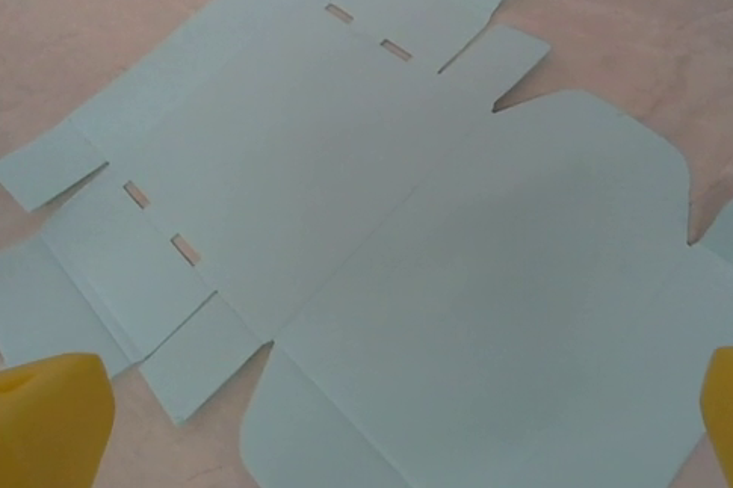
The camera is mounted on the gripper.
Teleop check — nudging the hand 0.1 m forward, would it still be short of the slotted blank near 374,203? yes
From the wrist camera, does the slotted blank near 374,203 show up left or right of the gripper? left
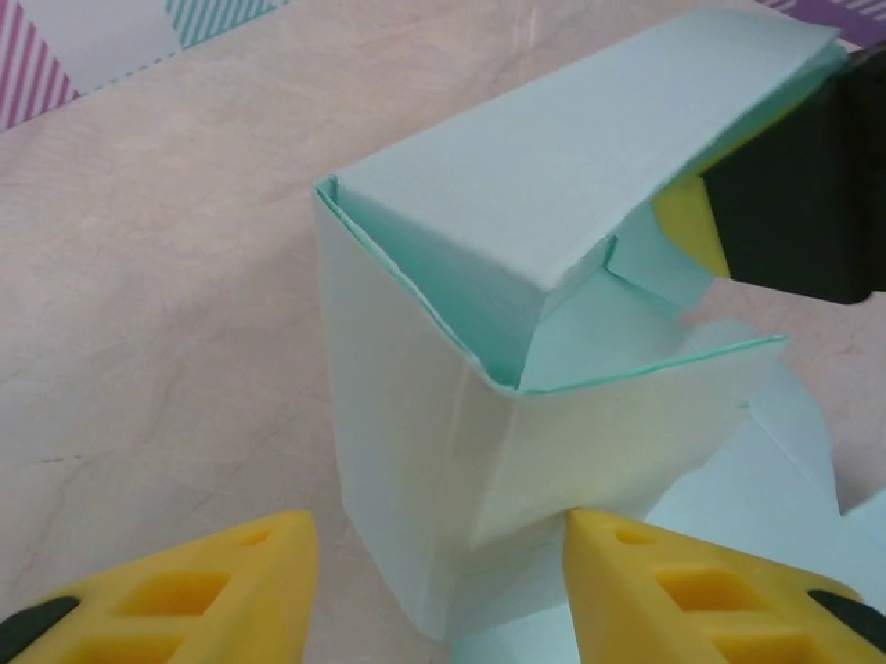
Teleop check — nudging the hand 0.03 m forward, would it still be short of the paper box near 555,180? no
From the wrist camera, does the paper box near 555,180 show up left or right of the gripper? right
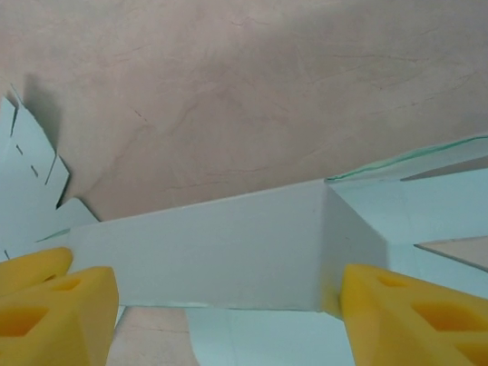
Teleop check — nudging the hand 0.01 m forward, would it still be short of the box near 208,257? yes
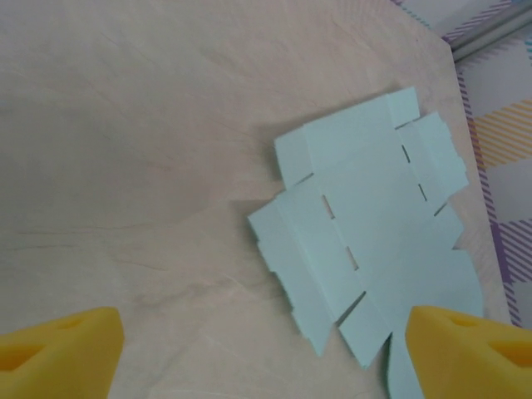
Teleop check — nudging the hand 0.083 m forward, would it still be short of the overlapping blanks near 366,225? yes
